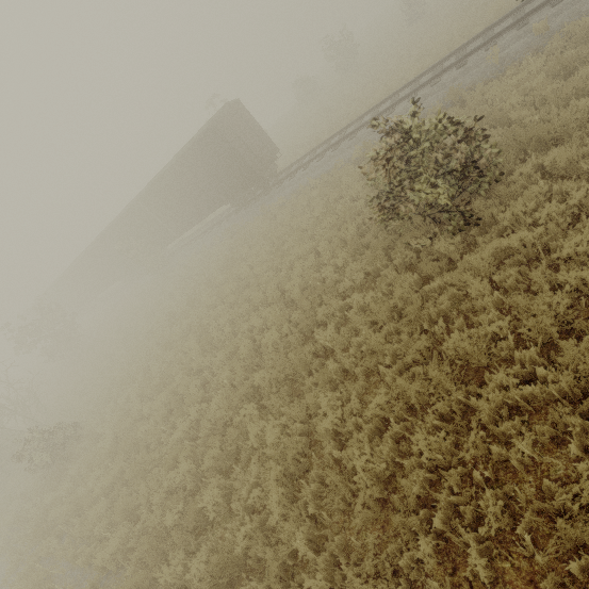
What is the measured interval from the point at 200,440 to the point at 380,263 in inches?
264

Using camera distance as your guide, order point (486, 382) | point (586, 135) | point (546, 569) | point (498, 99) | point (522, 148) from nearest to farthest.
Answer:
point (546, 569) → point (486, 382) → point (586, 135) → point (522, 148) → point (498, 99)

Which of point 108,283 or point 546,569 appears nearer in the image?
point 546,569

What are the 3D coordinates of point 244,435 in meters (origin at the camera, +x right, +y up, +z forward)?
(-1.18, -3.31, 8.13)

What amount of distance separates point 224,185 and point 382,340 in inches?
651

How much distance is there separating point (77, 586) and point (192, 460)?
13.5ft

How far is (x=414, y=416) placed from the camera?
5763 mm

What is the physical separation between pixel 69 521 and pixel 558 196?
16144 mm

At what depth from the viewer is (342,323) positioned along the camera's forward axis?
8759 mm

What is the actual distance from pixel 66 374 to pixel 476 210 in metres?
30.3

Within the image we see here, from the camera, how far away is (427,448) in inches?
194

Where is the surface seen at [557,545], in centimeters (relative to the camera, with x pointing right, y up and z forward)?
(289, -275, 376)

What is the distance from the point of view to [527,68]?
31.8ft

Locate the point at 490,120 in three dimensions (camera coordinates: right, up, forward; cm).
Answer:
(559, 496, 957)

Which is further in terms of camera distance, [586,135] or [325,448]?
[586,135]

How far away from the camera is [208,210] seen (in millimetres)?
22263

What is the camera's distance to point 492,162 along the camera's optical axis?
721 cm

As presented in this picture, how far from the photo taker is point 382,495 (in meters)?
5.23

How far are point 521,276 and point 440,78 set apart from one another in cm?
1149

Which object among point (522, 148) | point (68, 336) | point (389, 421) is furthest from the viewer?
point (68, 336)

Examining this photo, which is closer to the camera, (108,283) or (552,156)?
(552,156)

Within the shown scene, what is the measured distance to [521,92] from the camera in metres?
9.63
